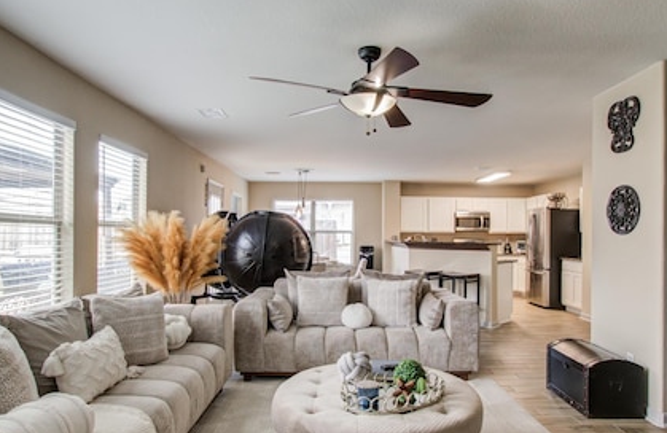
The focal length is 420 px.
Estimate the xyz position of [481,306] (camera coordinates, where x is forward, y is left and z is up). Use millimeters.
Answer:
(5453, -1986, -1208)

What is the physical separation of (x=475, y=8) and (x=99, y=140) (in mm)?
3009

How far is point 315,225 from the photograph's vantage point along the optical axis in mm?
9554

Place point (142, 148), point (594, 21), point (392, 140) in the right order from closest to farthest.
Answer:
point (594, 21), point (142, 148), point (392, 140)

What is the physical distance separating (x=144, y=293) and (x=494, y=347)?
3651 mm

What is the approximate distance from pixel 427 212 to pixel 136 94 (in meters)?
6.42

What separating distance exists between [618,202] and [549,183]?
571cm

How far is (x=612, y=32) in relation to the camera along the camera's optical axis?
7.72 feet

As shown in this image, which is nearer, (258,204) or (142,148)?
(142,148)

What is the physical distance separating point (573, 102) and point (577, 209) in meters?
4.07

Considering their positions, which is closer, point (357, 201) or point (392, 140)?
point (392, 140)

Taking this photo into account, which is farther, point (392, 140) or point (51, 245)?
point (392, 140)

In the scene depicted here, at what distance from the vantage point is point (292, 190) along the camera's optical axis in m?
9.48

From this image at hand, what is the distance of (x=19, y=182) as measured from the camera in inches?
108

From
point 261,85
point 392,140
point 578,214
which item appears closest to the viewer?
point 261,85

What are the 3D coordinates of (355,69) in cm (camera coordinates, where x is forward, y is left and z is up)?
(298, -17, 102)

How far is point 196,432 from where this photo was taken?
2571 mm

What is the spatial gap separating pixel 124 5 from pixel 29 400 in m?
1.88

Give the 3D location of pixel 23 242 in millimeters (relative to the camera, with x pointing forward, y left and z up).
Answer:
(2763, 1959, -175)

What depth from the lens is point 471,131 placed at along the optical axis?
456cm

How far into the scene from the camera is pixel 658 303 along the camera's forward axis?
8.77 ft

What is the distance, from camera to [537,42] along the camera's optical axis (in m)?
2.51

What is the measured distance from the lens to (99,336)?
7.47ft
